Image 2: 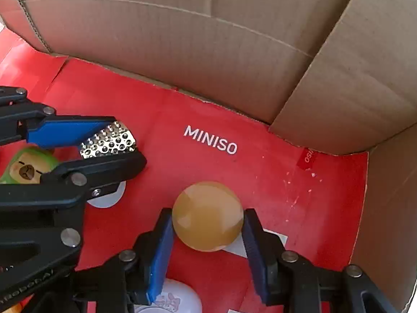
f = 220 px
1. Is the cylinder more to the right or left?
left
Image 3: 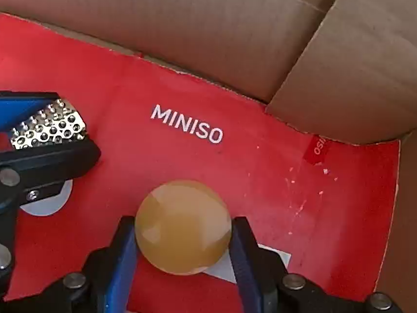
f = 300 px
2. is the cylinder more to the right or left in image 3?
left
